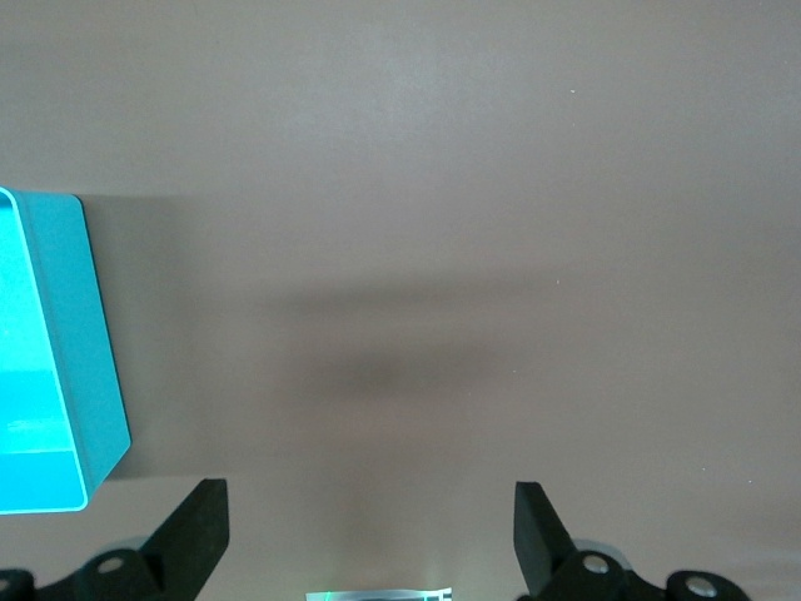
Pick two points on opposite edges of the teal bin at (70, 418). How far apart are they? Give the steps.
Actual span ≈ 32.0 cm
Opposite edges: (65, 195), (65, 510)
Span in the image = 510 - 195 = 315 px
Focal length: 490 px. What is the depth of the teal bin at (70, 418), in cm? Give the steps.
Distance from the camera = focal length × actual span / span in the image = 490 × 32.0 / 315 = 49.8 cm
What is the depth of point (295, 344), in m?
0.555
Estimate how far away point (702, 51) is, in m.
0.474
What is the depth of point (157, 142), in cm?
49.4
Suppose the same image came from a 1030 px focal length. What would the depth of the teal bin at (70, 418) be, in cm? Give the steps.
Distance from the camera = focal length × actual span / span in the image = 1030 × 32.0 / 315 = 104.6 cm
